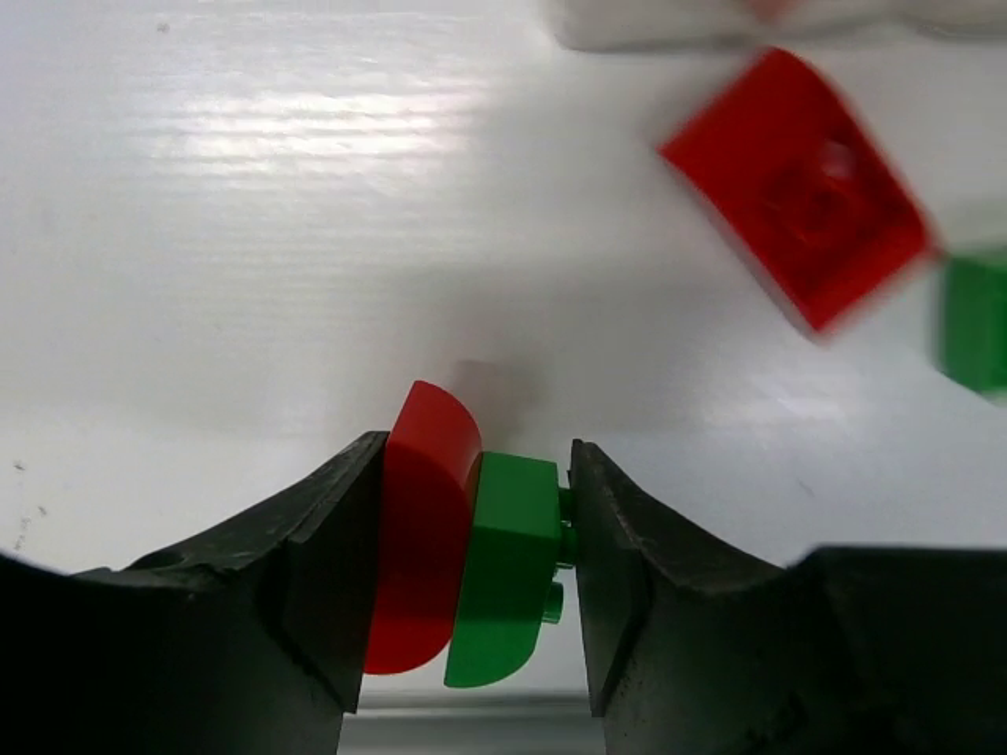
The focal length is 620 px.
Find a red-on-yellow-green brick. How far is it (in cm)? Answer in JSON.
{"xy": [520, 538], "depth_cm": 12.2}
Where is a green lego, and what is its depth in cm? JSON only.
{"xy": [973, 315], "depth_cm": 14.4}
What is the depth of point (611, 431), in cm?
17.6
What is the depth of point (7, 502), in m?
0.188
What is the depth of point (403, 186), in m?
0.154
